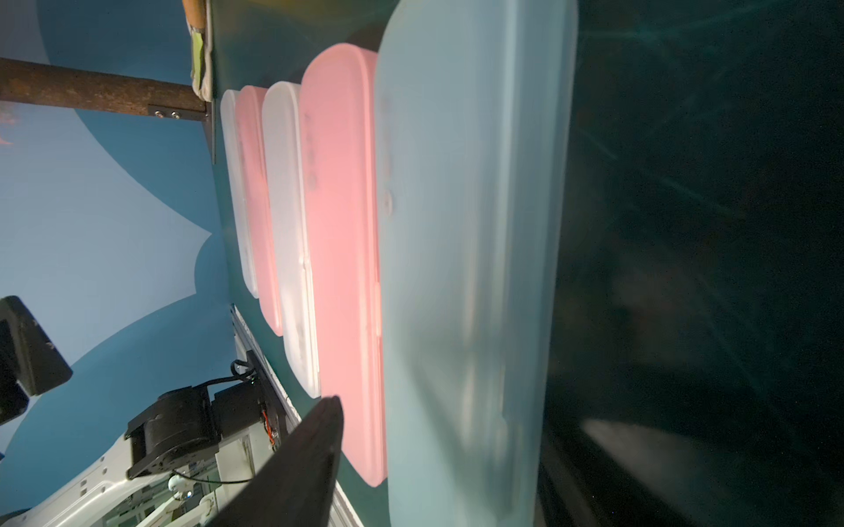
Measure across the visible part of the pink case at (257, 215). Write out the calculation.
Physical span ≈ 21.2 cm
Edge pixels: (249, 86), (265, 319)
Apparent span = √((265 - 249)² + (319 - 86)²) = 234 px
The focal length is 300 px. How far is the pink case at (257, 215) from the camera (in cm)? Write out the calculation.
Distance from the camera = focal length · physical span / apparent span = 300 · 21.2 / 234 = 27.2 cm
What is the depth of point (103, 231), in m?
0.553
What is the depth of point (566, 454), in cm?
8.4
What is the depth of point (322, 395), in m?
0.209
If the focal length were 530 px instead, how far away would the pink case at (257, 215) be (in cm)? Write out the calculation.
Distance from the camera = focal length · physical span / apparent span = 530 · 21.2 / 234 = 48.0 cm
